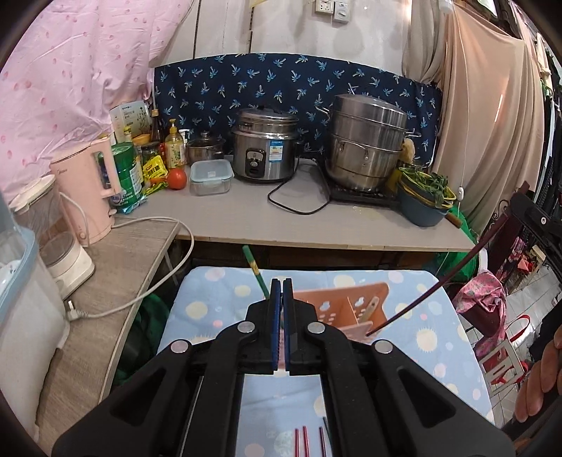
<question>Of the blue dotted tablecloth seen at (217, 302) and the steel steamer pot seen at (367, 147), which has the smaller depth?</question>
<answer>It looks like the blue dotted tablecloth is nearer.</answer>
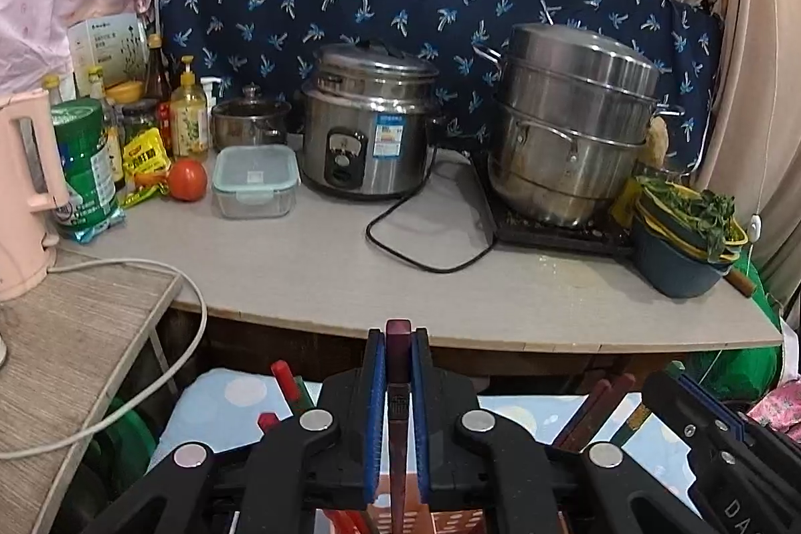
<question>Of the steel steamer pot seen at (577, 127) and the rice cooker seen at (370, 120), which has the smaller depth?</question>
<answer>It looks like the steel steamer pot is nearer.</answer>
